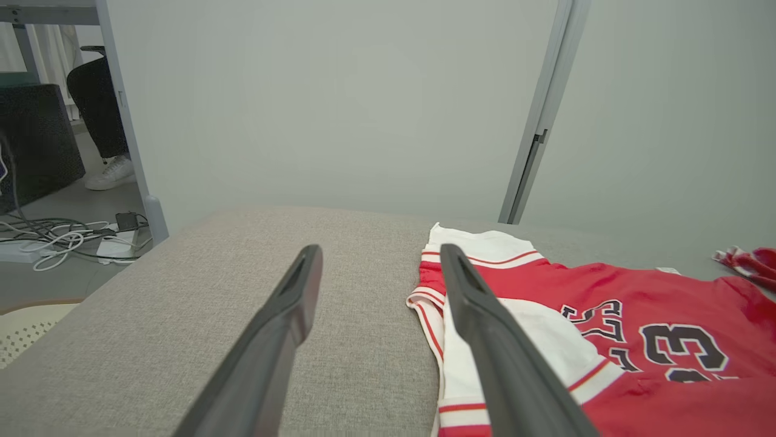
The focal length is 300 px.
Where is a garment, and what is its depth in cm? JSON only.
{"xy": [90, 85], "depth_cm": 117.5}
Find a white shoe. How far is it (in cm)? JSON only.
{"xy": [117, 175], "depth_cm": 163.3}
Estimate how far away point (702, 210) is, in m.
0.79
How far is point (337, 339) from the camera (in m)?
0.25
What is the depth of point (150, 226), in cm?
82.1
